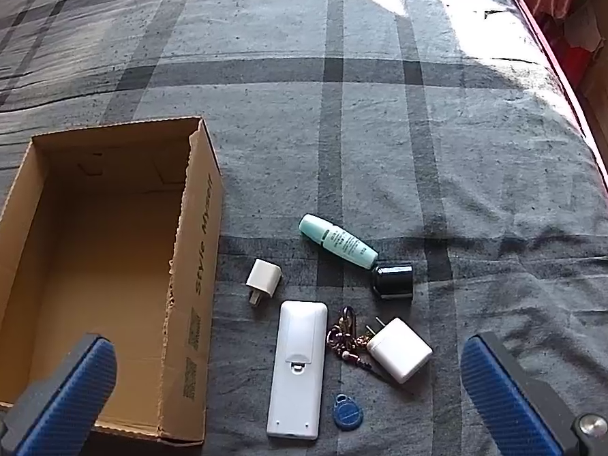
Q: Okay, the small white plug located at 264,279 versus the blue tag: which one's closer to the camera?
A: The blue tag
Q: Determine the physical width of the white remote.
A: 4.5 centimeters
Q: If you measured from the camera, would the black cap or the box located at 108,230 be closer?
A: The black cap
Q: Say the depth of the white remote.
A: 39.1 centimeters
